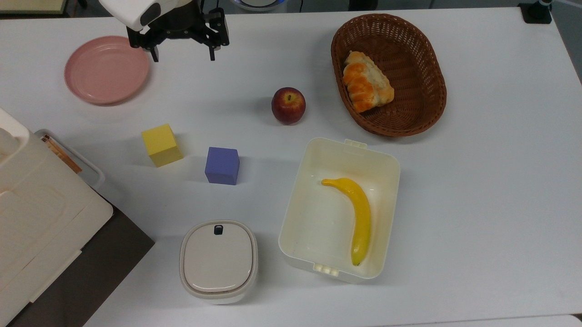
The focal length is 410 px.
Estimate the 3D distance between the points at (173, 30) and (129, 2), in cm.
9.0
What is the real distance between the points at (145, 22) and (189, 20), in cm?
8.0
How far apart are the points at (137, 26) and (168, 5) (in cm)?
4.7
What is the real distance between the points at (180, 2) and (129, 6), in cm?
6.5
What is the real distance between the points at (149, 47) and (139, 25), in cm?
15.1
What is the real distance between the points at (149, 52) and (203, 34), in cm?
10.0
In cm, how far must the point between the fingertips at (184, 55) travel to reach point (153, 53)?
5.3
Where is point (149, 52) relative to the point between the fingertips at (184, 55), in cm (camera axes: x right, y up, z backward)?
-4.8, -0.2, 3.1
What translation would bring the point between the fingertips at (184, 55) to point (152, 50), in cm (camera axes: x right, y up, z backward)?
-4.0, -0.3, 4.3
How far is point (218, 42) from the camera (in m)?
0.657
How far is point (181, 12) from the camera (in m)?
0.542
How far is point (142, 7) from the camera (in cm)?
48.4
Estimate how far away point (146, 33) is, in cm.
64.1
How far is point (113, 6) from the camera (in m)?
0.485
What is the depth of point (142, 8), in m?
0.484
